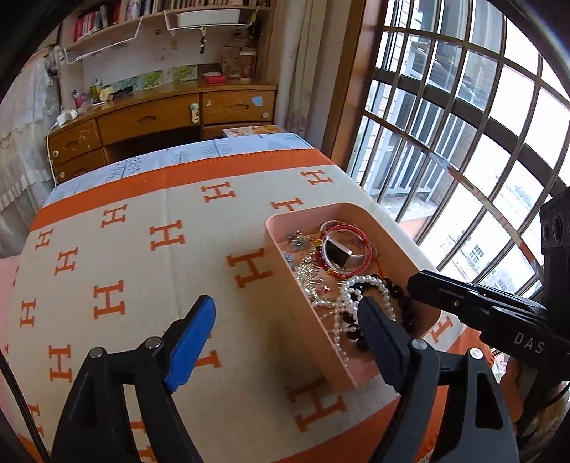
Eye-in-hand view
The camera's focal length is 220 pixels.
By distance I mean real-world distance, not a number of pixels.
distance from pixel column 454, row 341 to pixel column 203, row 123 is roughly 107.3 centimetres
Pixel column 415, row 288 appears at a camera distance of 13.0 centimetres.
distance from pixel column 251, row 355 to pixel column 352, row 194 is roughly 29.7 centimetres
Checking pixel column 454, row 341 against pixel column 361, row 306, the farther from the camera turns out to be pixel column 454, row 341.
